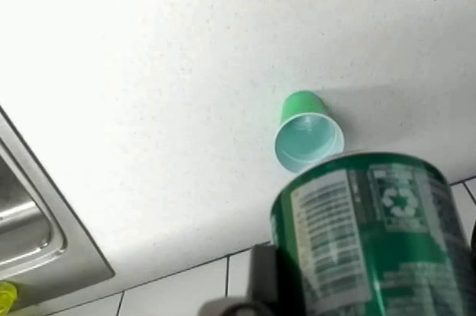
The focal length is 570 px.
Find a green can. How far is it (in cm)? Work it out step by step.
Location: (370, 238)
Opposite edges: (305, 311), (469, 258)
Span in pixels = sqrt((469 - 305)^2 + (311 - 258)^2) = 172 px
Real span: about 4.4 cm
Depth = focal length * real span / span in pixels = 570 * 4.4 / 172 = 14.6 cm
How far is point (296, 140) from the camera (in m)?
0.771
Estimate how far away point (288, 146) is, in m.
0.769
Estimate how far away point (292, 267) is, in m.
0.151
